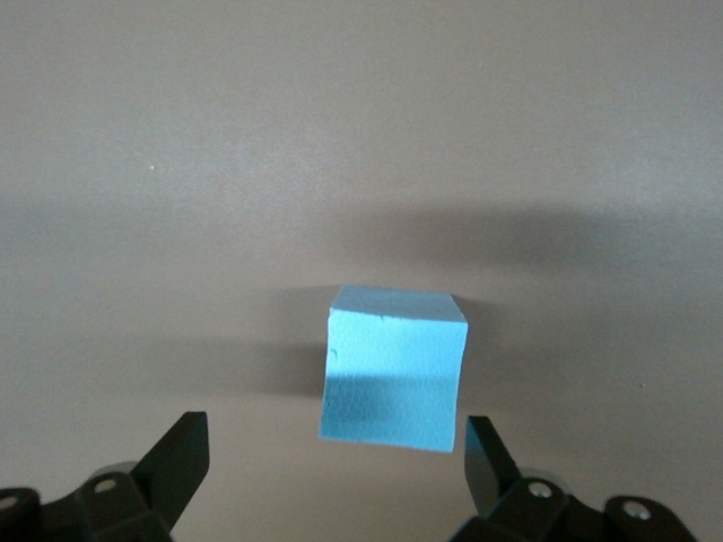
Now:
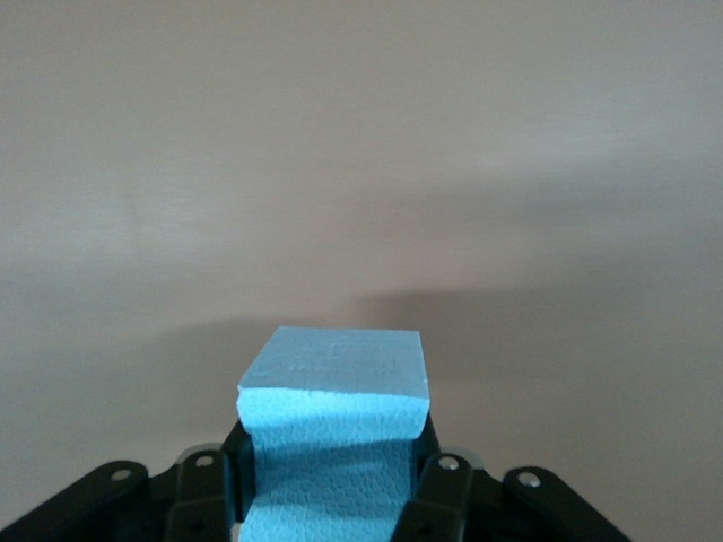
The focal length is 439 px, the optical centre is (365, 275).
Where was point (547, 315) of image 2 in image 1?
out of view
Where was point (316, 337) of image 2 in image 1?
moved
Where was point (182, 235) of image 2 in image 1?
[635, 165]
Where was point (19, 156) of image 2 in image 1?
[483, 40]
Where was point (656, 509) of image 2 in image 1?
out of view
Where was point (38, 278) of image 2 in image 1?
[461, 182]
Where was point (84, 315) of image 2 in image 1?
[497, 234]
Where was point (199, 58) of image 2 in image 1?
out of view
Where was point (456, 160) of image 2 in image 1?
out of view
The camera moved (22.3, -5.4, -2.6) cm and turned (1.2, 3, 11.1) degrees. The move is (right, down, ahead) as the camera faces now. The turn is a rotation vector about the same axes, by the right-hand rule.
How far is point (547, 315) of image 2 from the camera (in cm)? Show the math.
In image 1: out of view, so can't triangulate
Depth ≈ 27.5 cm
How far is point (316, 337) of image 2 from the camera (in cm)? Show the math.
In image 1: it moved, so can't triangulate
Depth ≈ 15.8 cm
